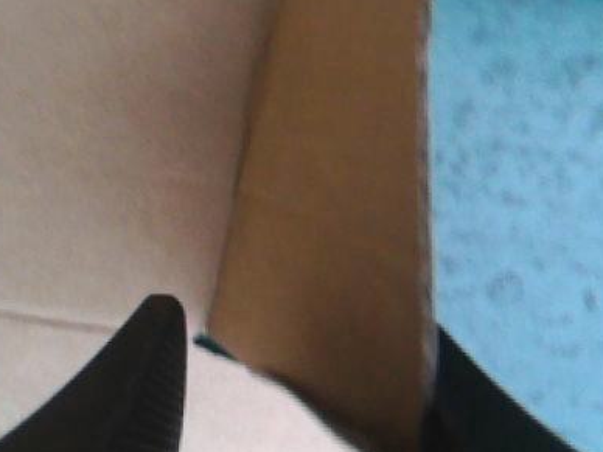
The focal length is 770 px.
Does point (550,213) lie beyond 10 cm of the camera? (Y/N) Y
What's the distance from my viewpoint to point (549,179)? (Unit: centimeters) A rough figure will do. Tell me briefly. The camera is 20 cm from point (549,179).
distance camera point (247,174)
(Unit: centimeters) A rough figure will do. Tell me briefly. It's about 17 cm away.
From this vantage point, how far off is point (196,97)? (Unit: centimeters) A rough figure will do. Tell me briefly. Close to 17 cm.
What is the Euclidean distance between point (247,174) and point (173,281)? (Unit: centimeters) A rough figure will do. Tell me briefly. Estimated: 3 cm.
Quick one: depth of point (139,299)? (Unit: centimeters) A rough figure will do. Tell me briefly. That's 17 cm.
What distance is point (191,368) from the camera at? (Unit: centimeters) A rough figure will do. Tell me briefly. 18 cm from the camera.
